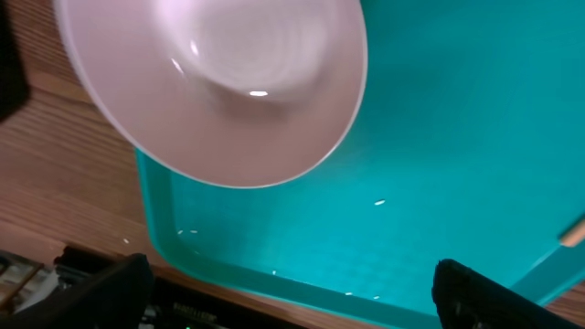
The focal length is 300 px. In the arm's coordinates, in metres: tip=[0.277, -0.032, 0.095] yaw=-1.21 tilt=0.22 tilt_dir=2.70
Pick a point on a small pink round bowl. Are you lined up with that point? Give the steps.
Small pink round bowl: at (240, 141)
Where the gripper would land: (308, 179)
Gap right in the image ≈ -0.039 m
Gap up in the image ≈ 0.001 m
Image right, in the arm's axes = (cos(yaw), sin(yaw)) = (cos(-1.21), sin(-1.21)) = (0.353, -0.936)
Image up, in the arm's axes = (-sin(yaw), cos(yaw)) = (0.936, 0.353)
Move = gap right × image right + gap up × image up = -0.039 × (0.353, -0.936) + 0.001 × (0.936, 0.353) = (-0.013, 0.037) m
New position = tip + move = (0.277, -0.032) + (-0.013, 0.037) = (0.264, 0.005) m
Distance to move = √((-0.013)² + 0.037²) = 0.039 m
Lined up (within 0.02 m)? 0.039 ≥ 0.02, so no
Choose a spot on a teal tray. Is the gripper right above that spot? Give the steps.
Teal tray: at (462, 150)
Where the gripper would land: (308, 179)
Gap right in the image ≈ 0.081 m
Gap up in the image ≈ -0.005 m, ignoring height (the point only appears above the landing spot because of the viewpoint)
Image right, in the arm's axes = (cos(yaw), sin(yaw)) = (cos(-1.21), sin(-1.21)) = (0.353, -0.936)
Image up, in the arm's axes = (-sin(yaw), cos(yaw)) = (0.936, 0.353)
Move = gap right × image right + gap up × image up = 0.081 × (0.353, -0.936) + (-0.005) × (0.936, 0.353) = (0.024, -0.078) m
New position = tip + move = (0.277, -0.032) + (0.024, -0.078) = (0.301, -0.110) m
Distance to move = √(0.024² + (-0.078)²) = 0.082 m
Lined up (within 0.02 m)? 0.082 ≥ 0.02, so no
